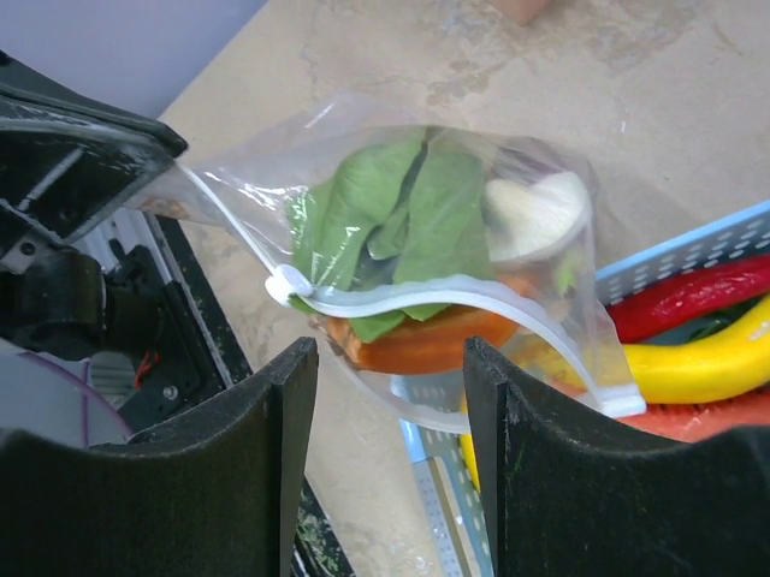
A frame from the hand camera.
lateral delta fingertips to the basket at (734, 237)
Options: left 19.5 centimeters | right 19.5 centimeters
Answer: right 19.5 centimeters
how much further does the gripper need to advance to be level with the basket
Options: 23.4 centimeters | 11.0 centimeters | 49.9 centimeters | 106.2 centimeters
Answer: 11.0 centimeters
